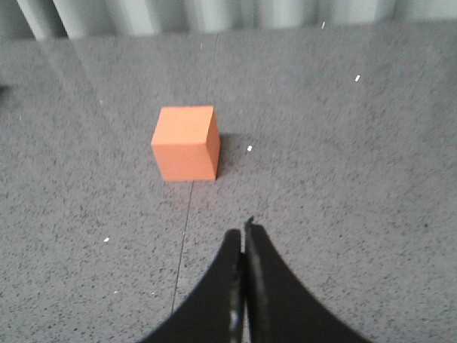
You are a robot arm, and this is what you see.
Input: Which direction, left or right, aligns the end effector with the orange cube seen at (185, 143)? Tell me briefly.
Output: Left, judging by the image.
Input: Quick check: fingertips to the orange cube seen at (185, 143), along the approach axis, how far? Roughly is fine. Tell me briefly.
Output: 26 cm forward.
